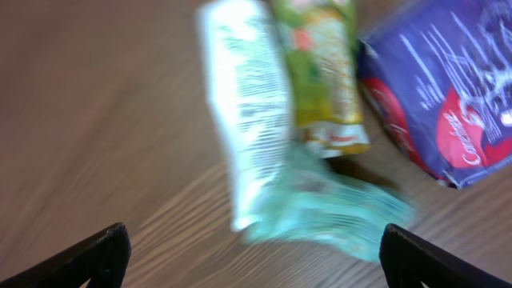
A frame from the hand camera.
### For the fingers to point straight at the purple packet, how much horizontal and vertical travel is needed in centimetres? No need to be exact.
12 centimetres right / 5 centimetres up

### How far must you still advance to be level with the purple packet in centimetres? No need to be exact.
11 centimetres

